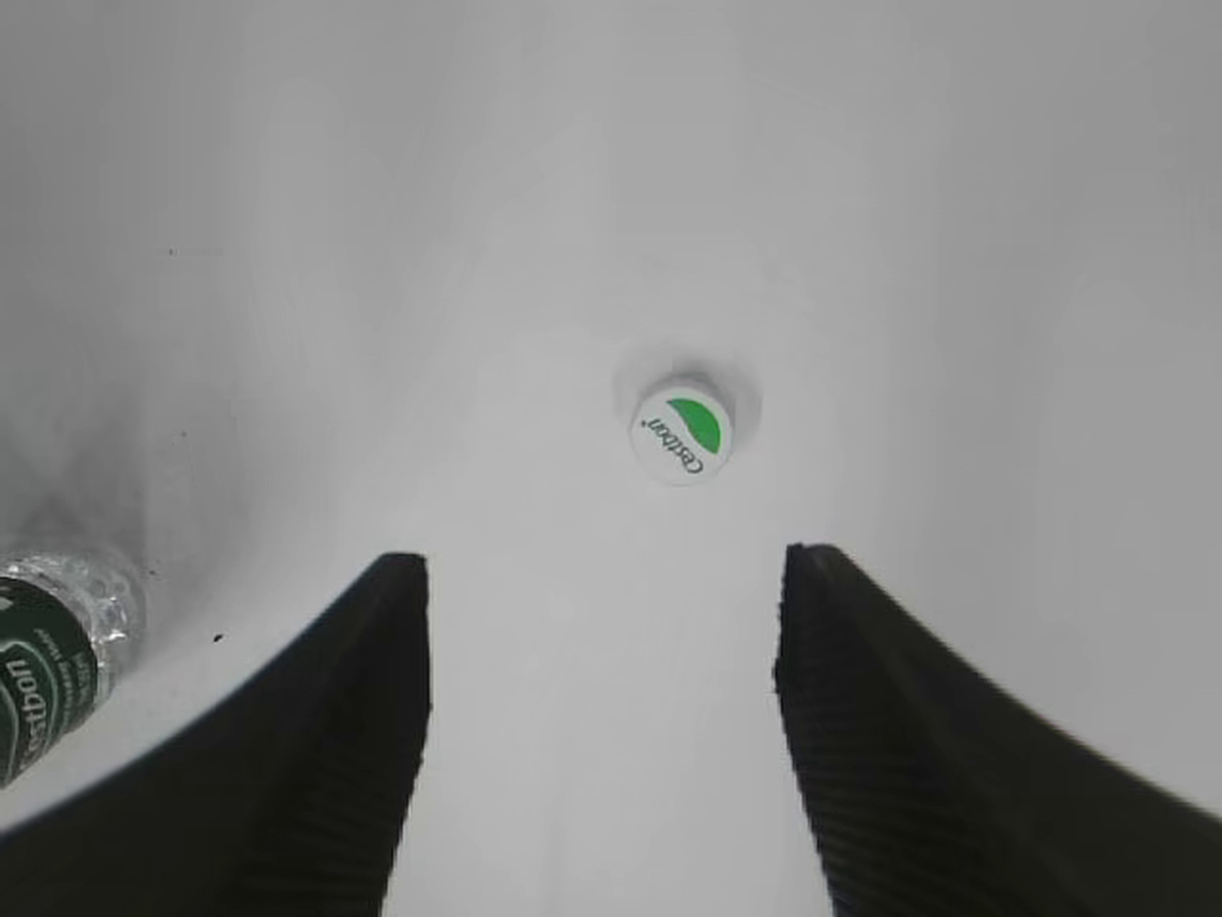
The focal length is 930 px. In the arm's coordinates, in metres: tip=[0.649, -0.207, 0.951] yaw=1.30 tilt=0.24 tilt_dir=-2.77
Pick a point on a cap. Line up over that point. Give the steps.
Cap: pixel (682, 432)
Spot straight below the gripper: (676, 382)
Error right in the image ≈ 0.002 m
Error up in the image ≈ -0.015 m
Image right, in the arm's axes = (cos(yaw), sin(yaw)) = (cos(1.30), sin(1.30)) = (0.267, 0.964)
Image up, in the arm's axes = (-sin(yaw), cos(yaw)) = (-0.964, 0.267)
Move = error right × image right + error up × image up = 0.002 × (0.267, 0.964) + (-0.015) × (-0.964, 0.267) = (0.015, -0.002) m
Goal = tip + move = (0.649, -0.207) + (0.015, -0.002) = (0.664, -0.209) m
Distance to move = √(0.015² + (-0.002)²) = 0.015 m
Already lined up (within 0.02 m)? 0.015 < 0.02, so yes
